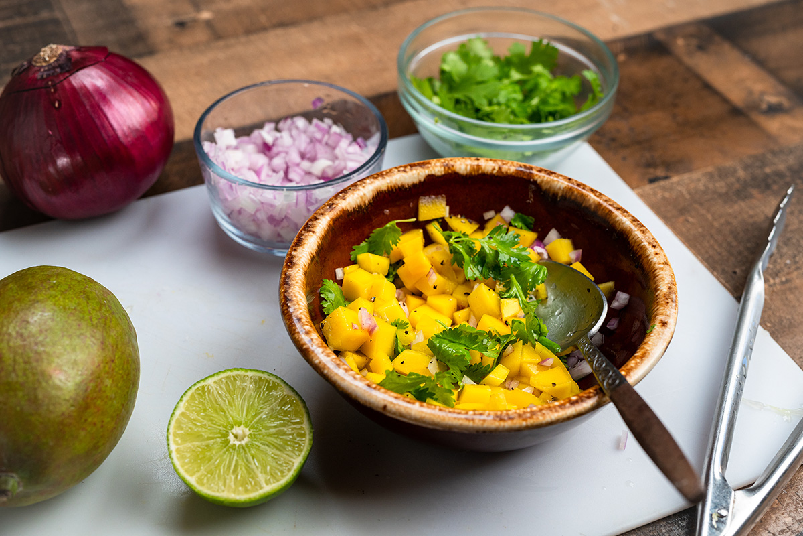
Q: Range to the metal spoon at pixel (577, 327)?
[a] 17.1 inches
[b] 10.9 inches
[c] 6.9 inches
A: [a] 17.1 inches
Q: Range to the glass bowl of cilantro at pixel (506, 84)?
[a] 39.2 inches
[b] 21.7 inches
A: [b] 21.7 inches
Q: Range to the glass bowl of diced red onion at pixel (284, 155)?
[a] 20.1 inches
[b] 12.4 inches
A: [a] 20.1 inches
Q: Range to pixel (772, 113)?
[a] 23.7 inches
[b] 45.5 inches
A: [a] 23.7 inches
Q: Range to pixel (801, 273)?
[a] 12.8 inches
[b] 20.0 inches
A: [b] 20.0 inches
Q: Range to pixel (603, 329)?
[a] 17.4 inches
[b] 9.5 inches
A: [a] 17.4 inches
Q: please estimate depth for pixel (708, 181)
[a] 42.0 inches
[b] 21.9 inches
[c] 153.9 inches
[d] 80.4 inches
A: [b] 21.9 inches
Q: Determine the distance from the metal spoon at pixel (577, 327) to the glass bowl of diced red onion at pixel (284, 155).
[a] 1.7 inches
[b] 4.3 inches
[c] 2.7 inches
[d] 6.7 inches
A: [d] 6.7 inches
